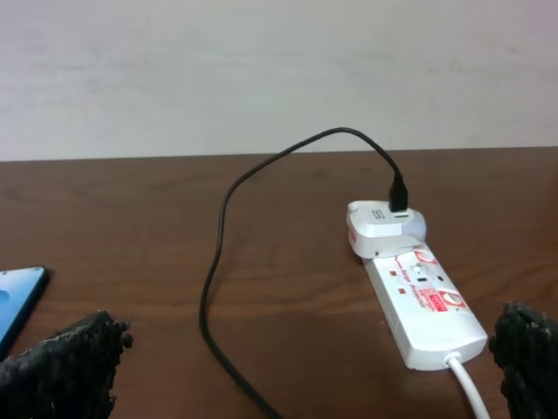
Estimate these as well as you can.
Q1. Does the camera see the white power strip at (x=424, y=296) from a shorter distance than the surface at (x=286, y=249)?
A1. Yep.

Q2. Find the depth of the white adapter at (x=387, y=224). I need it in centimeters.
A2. 34.0 centimeters.

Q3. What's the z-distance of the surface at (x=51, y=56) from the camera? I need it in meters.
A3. 0.522 meters.

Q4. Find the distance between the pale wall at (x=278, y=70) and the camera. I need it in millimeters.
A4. 547 millimeters.

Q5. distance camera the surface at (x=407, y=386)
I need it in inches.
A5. 10.4 inches.

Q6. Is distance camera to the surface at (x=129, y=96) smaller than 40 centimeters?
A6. Nope.

